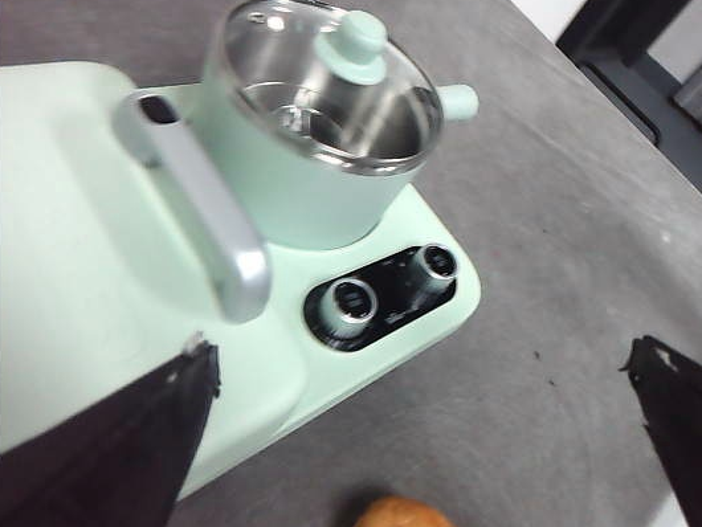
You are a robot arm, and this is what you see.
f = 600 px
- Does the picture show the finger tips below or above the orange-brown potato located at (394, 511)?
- In the picture, the finger tips are above the orange-brown potato located at (394, 511).
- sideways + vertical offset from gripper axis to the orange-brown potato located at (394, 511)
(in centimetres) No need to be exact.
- Shift 2 centimetres to the left and 22 centimetres down.
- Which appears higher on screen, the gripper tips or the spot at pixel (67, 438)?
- In the frame, the gripper tips appear higher than the spot at pixel (67, 438).
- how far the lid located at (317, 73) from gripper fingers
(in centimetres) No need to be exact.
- Around 30 centimetres, I'd say.
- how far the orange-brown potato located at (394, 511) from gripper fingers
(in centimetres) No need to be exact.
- Around 28 centimetres, I'd say.
